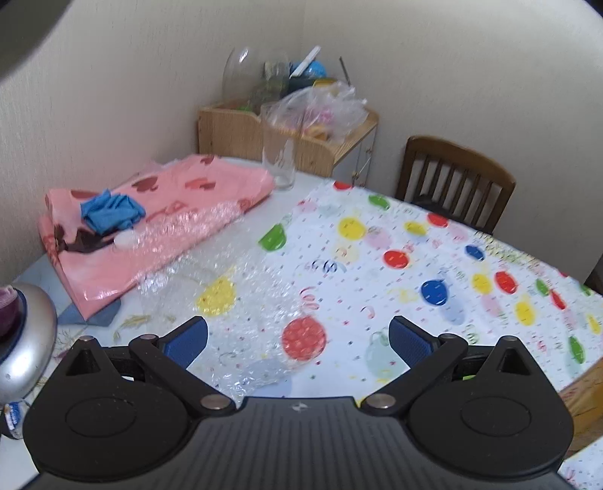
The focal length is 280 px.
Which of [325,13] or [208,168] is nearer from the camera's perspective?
[208,168]

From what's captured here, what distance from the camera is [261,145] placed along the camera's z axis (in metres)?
0.548

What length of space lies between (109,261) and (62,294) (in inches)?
3.16

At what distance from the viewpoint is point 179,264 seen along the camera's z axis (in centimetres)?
30.9

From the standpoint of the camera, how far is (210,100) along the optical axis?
59.4cm

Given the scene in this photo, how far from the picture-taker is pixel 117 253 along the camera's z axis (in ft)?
0.962

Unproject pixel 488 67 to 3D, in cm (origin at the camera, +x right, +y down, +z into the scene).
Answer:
(66.7, -64.8, 66.4)

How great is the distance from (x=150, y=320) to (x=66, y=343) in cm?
10.4

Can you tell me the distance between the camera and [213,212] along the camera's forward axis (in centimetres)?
36.4

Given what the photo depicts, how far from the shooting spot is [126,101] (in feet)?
1.270

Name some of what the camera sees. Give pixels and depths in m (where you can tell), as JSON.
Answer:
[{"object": "empty drinking glass", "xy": [279, 150]}, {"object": "small blue cloth", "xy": [111, 210], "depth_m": 0.325}, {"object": "folded pink cloth", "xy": [158, 222], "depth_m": 0.340}]

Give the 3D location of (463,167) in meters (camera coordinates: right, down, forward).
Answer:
(0.611, -0.313, 0.886)

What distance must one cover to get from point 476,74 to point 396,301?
0.946 meters

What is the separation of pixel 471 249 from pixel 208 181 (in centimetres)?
44.3

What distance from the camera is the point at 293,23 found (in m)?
0.763

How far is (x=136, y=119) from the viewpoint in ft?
1.405

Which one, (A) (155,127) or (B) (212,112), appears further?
(B) (212,112)

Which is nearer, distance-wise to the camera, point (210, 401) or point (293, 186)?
point (210, 401)
